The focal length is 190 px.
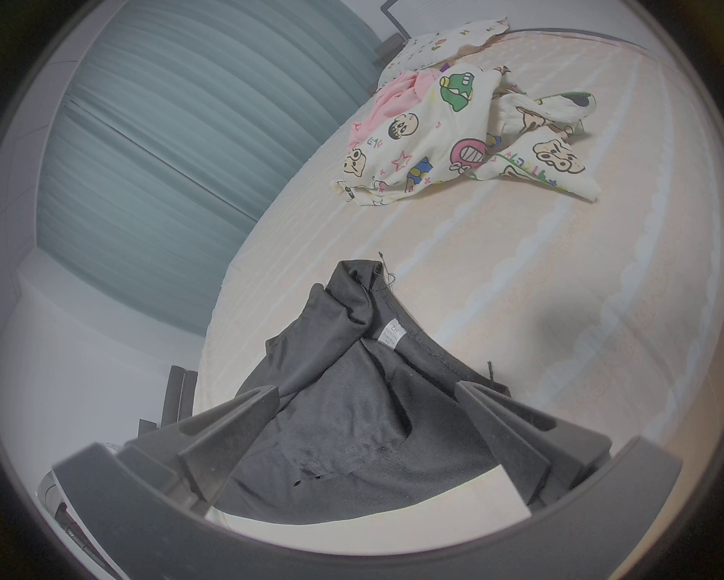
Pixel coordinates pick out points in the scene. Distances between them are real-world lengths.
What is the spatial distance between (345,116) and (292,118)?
1.263 ft

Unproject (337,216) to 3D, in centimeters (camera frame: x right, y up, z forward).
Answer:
(-4.4, 13.7, 34.8)

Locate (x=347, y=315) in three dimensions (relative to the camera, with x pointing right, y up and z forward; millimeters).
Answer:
(-14, -25, 191)

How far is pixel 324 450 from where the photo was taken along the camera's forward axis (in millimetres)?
141

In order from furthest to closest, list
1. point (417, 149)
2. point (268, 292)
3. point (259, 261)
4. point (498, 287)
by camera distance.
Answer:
point (259, 261), point (268, 292), point (417, 149), point (498, 287)

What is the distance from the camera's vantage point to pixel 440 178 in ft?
0.604

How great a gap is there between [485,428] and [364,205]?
31.0cm

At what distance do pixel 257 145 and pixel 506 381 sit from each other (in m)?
1.664

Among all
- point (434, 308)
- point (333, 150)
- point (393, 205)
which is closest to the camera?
point (434, 308)

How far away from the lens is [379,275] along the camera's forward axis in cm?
20.7

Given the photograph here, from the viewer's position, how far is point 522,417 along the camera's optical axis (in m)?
0.050

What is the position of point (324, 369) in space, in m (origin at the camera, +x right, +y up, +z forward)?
(-0.038, -0.079, 0.186)

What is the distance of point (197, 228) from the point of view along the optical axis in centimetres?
124.9

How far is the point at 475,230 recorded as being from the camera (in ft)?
0.513

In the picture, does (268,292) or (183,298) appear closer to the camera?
(268,292)

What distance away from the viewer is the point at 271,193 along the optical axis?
1.330 m

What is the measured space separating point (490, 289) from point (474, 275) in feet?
0.061

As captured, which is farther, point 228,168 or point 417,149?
point 228,168

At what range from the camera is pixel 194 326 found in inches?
71.13

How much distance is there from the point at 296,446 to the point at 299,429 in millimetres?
19

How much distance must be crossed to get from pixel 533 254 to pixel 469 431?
12.9 centimetres

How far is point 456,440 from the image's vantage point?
9.1 cm

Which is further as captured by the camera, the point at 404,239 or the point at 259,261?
the point at 259,261
